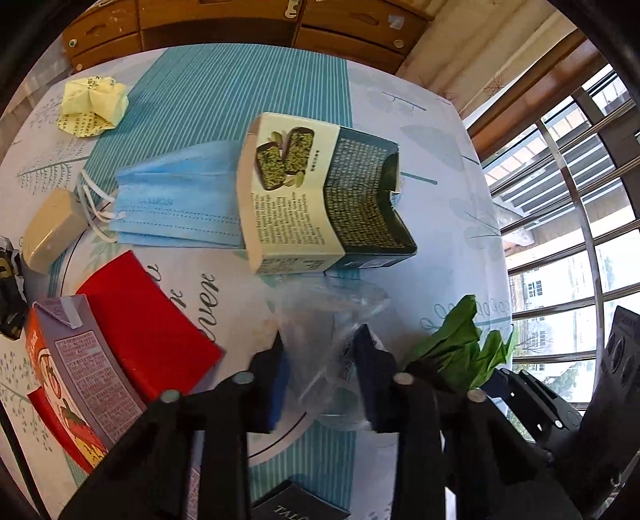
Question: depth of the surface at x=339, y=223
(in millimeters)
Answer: around 130 millimetres

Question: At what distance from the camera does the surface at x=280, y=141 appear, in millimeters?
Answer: around 109 millimetres

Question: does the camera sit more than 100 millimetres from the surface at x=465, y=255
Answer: yep

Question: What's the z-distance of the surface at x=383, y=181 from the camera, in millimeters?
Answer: around 143 millimetres

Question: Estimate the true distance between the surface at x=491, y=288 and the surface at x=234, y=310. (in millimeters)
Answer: around 216 millimetres

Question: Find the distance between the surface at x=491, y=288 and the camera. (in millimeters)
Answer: around 190 millimetres

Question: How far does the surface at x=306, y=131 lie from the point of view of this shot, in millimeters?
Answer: around 110 millimetres

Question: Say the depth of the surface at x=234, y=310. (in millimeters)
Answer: around 130 millimetres

